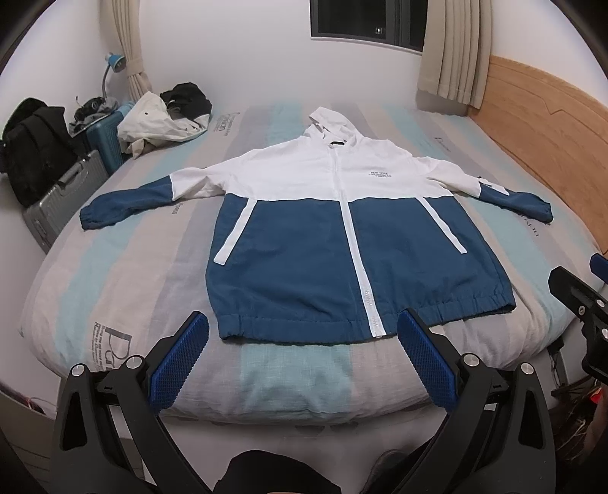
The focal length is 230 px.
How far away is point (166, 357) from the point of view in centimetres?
7.0

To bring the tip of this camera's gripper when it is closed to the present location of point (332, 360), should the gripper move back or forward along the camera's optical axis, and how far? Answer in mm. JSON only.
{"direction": "forward", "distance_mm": 139}

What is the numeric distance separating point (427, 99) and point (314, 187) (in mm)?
1217

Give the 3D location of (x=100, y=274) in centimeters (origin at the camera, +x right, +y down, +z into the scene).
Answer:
(-42.5, 4.9, 35.9)

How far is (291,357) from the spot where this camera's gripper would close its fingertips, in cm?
17.4

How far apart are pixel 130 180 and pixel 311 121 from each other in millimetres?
796

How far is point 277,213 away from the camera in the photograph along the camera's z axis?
1.433 feet

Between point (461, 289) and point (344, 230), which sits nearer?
point (461, 289)

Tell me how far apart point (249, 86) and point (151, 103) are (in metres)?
0.533

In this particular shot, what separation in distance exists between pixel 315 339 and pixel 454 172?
2.042 ft

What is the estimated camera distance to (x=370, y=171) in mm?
597

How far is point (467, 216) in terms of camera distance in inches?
17.34

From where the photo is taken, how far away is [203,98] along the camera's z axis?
0.927 meters

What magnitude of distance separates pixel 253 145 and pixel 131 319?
0.696 meters

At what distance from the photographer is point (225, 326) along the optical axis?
0.916 feet

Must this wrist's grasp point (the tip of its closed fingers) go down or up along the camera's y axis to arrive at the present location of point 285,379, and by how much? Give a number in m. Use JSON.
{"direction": "down", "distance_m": 0.121}

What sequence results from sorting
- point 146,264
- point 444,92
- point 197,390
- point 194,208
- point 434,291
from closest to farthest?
1. point 197,390
2. point 434,291
3. point 146,264
4. point 194,208
5. point 444,92

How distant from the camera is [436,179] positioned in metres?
0.538

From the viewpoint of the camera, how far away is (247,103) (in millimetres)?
1098

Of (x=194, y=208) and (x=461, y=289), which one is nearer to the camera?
(x=461, y=289)

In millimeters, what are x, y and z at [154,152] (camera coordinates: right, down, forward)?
(-650, -432, 823)

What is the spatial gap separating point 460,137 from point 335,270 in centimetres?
111.6

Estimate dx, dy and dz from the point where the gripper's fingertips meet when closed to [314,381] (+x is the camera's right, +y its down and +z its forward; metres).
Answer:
(0.015, 0.123, 0.122)

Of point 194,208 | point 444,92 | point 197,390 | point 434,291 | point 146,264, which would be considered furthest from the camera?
point 444,92

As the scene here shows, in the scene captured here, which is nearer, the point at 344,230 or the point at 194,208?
the point at 344,230

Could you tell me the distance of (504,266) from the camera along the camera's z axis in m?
0.353

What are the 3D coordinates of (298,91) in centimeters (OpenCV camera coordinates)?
(-2.2, -86.9, 107.0)
